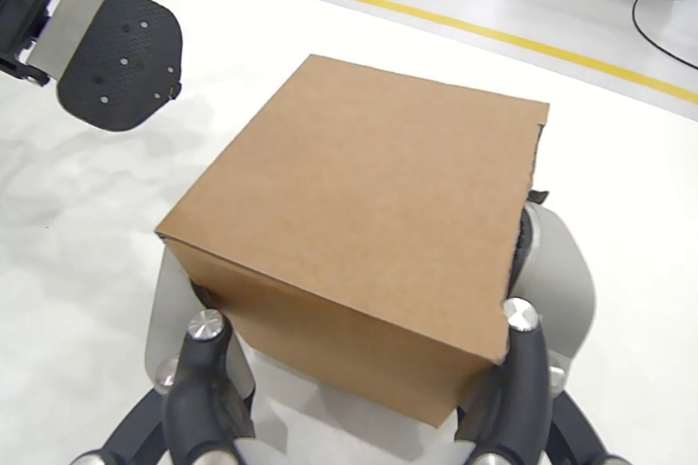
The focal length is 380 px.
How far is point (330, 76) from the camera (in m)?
0.118
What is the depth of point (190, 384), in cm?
7.4
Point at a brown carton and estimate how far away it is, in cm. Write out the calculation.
Position in the image: (352, 234)
Edge pixels: (181, 200), (509, 268)
Span in the image = √((509 − 181)² + (268 − 200)²) = 335 px
True span ≈ 7.8 cm
Depth = focal length × true span / span in the image = 380 × 7.8 / 335 = 8.8 cm
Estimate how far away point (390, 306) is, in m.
0.074
